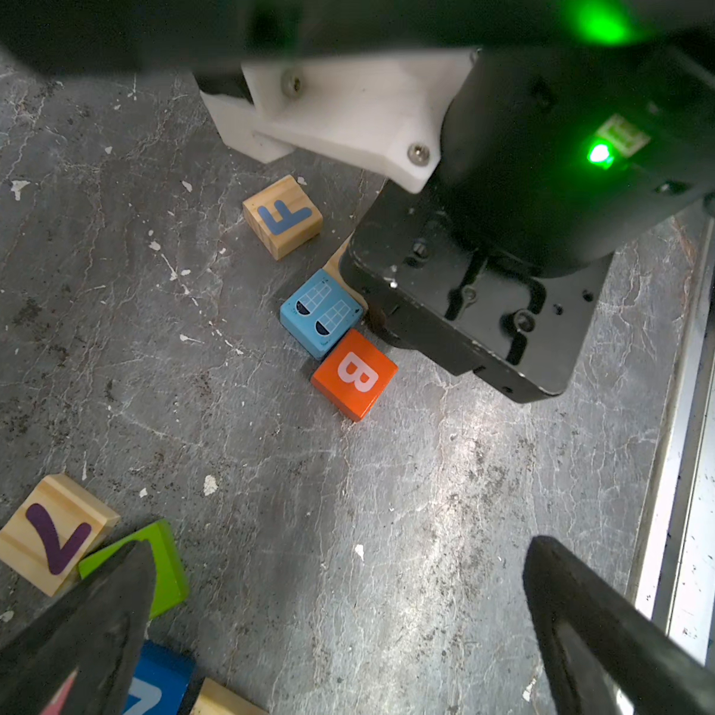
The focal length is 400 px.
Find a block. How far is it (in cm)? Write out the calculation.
Position in the image: (61, 519)
Edges: (19, 506), (83, 555)
Size in pixels = √((83 − 19)² + (555 − 506)²) = 81 px
True size ≈ 3.0 cm
Distance from the camera = focal length × true size ÷ size in pixels = 400 × 3.0 ÷ 81 = 14.8 cm
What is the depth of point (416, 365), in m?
0.20
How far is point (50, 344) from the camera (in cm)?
18.1
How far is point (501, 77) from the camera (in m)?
0.08
